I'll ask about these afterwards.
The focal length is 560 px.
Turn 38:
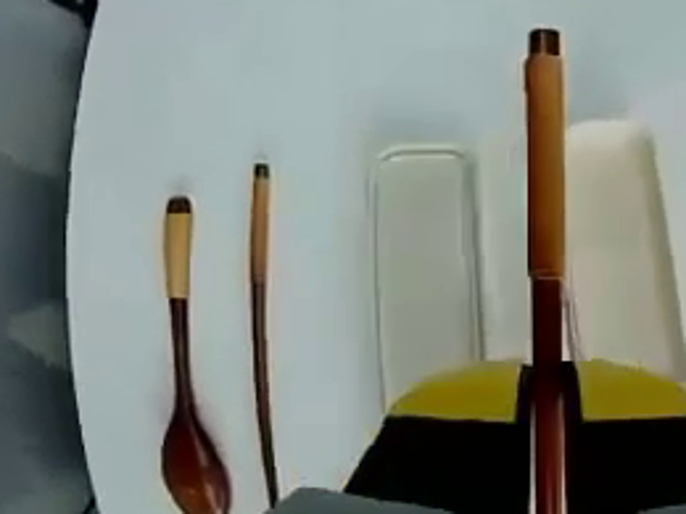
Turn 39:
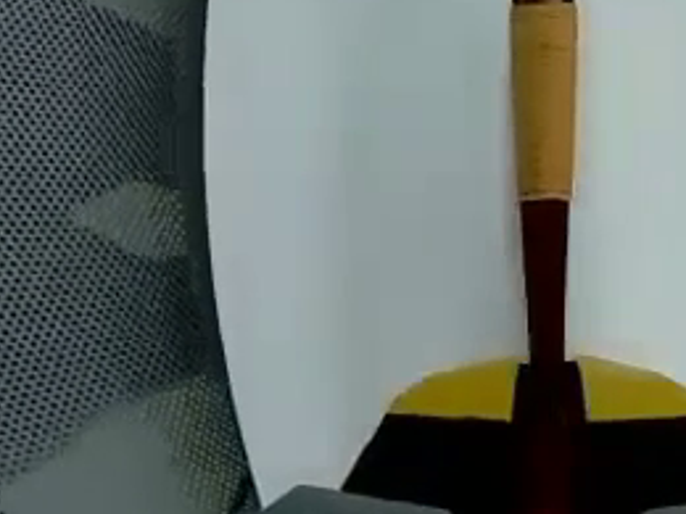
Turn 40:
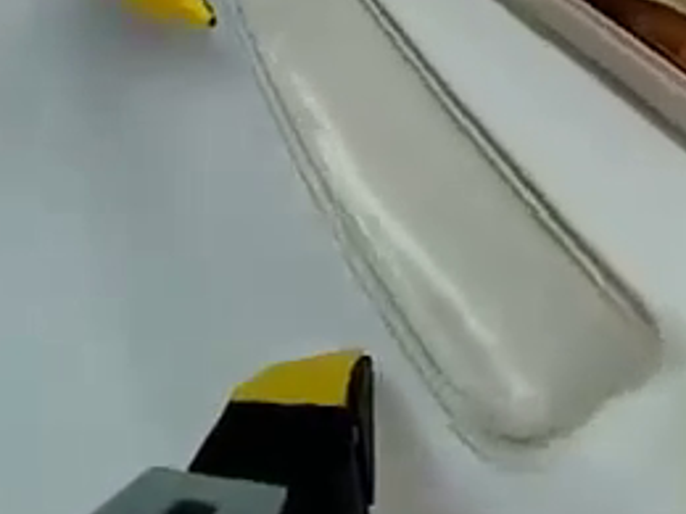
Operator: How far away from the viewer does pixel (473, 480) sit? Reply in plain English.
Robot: I'd say 12.8 centimeters.
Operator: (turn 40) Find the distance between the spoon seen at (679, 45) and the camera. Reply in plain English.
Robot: Around 14.0 centimeters.
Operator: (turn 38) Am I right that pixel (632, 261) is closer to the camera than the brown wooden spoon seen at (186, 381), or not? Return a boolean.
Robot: true
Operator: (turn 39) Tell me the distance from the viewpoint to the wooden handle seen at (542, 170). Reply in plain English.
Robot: About 11.5 centimeters.
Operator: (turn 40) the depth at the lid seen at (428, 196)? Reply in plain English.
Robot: It's 16.2 centimeters away.
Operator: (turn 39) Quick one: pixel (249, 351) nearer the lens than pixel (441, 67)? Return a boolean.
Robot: false
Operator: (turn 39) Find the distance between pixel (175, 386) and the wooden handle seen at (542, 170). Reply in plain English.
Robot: Estimated: 19.1 centimeters.
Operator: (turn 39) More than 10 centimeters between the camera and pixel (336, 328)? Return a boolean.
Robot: true
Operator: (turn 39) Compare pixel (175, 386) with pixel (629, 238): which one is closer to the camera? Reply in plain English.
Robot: Going with pixel (629, 238).
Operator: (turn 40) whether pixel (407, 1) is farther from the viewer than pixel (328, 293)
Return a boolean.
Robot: true
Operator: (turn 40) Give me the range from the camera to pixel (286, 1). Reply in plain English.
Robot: 22.0 centimeters, roughly.
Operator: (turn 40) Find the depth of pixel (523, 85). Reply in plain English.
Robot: Somewhere near 16.9 centimeters.
